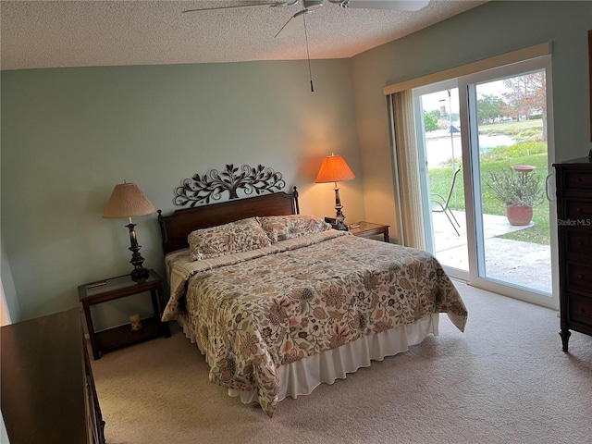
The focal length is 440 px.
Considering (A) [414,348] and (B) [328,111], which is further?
(B) [328,111]

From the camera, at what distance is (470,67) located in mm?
3650

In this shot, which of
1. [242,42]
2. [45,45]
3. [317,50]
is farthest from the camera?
[317,50]

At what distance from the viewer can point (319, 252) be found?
3.57 metres

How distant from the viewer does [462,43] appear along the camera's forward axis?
3.71 meters

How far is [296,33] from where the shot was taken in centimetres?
351

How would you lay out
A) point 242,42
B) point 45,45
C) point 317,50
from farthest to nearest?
1. point 317,50
2. point 242,42
3. point 45,45

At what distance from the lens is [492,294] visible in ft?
12.9

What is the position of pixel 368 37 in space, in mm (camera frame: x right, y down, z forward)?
(672, -1708, 4035)

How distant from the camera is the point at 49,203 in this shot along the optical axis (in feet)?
12.1

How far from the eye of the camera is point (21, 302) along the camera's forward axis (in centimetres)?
363

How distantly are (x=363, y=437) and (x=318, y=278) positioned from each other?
98cm

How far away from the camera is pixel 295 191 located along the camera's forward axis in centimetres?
471

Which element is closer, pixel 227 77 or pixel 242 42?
pixel 242 42

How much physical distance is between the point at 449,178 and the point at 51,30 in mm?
3509

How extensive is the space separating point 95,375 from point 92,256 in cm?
107

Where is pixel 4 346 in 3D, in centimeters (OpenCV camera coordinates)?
(-117, 50, 175)

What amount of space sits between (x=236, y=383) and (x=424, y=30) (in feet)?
11.3

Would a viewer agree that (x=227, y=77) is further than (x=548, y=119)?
Yes

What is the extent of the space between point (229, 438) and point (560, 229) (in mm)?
2341

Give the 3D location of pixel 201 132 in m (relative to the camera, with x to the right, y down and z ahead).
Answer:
(-0.93, -0.87, 4.26)

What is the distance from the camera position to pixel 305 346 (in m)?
2.66

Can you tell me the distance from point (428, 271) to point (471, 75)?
1.81 metres
